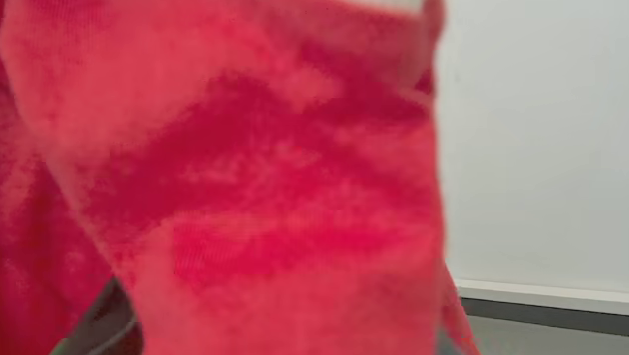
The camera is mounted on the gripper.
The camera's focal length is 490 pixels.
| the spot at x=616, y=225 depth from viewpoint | 56.4 centimeters |
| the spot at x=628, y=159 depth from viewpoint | 51.5 centimeters |
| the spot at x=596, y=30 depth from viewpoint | 46.5 centimeters |
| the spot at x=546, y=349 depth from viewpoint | 66.0 centimeters |
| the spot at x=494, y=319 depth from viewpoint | 73.9 centimeters |
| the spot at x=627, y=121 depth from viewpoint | 49.5 centimeters |
